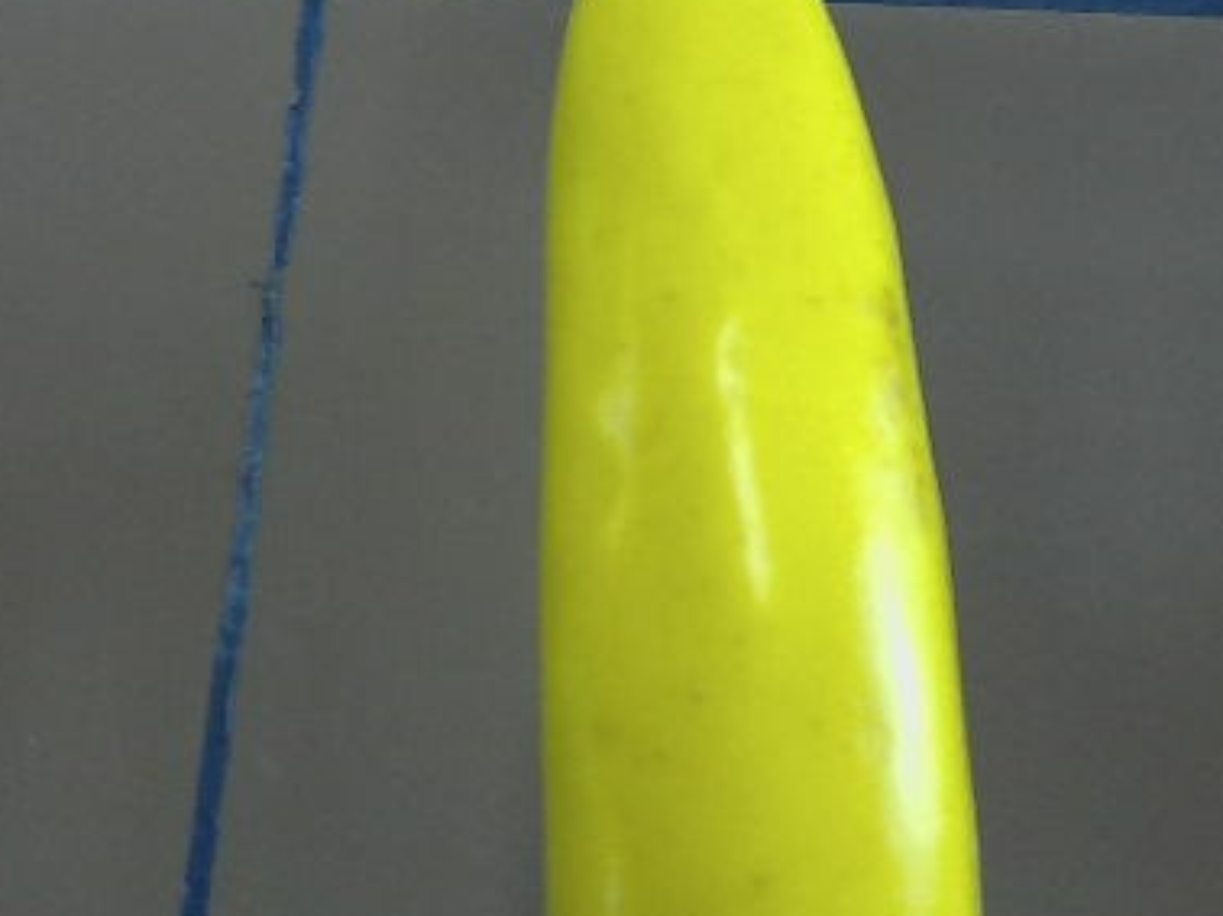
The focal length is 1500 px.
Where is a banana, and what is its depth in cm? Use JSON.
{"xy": [758, 752], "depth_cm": 12.4}
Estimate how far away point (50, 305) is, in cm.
52.9
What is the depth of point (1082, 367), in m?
0.430
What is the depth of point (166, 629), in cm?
50.4
